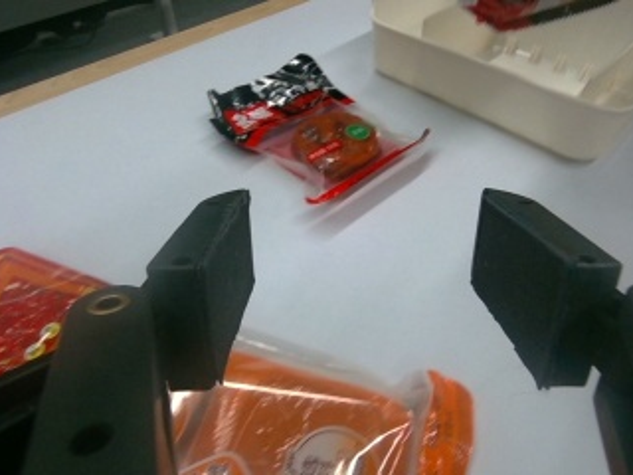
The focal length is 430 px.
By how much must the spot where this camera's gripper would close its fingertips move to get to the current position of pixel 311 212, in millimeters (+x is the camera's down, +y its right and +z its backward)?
(-12, -13, -176)

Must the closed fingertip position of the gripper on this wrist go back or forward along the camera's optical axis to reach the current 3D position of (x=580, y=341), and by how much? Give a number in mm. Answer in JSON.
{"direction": "back", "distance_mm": 45}

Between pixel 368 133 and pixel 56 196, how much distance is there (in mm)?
217

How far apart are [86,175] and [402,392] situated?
258mm

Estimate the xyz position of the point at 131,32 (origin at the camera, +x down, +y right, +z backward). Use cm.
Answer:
(-91.7, -82.5, -195.5)

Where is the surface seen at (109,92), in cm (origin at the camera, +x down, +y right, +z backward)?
(-12.7, -18.0, -38.3)

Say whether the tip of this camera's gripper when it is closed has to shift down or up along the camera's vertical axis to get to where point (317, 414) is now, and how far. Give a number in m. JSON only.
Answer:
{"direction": "down", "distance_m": 0.078}

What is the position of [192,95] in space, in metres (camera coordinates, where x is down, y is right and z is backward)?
(-0.123, -0.107, -0.378)

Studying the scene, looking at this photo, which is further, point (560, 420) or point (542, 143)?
point (542, 143)

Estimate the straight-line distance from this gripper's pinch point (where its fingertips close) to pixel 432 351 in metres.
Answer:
0.136

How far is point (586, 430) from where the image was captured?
190 millimetres

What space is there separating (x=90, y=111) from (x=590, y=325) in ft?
1.297

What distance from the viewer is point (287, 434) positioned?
0.173 meters

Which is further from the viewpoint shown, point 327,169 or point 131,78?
point 131,78

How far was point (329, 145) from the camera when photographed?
0.966 feet

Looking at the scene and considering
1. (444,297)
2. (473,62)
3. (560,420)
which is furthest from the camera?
(473,62)

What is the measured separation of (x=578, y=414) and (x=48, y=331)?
25.9 cm

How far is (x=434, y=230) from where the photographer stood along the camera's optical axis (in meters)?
0.272

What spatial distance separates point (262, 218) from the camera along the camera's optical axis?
0.280m

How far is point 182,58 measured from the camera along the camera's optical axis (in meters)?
0.422

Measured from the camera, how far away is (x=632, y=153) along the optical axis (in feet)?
1.060

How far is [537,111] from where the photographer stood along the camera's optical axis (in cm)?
30.5

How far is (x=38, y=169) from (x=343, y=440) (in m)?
0.285

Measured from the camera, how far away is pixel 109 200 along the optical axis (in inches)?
11.48

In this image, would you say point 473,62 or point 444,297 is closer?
point 444,297

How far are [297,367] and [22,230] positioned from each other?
19.8cm

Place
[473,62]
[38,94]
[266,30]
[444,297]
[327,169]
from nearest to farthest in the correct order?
[444,297], [327,169], [473,62], [38,94], [266,30]
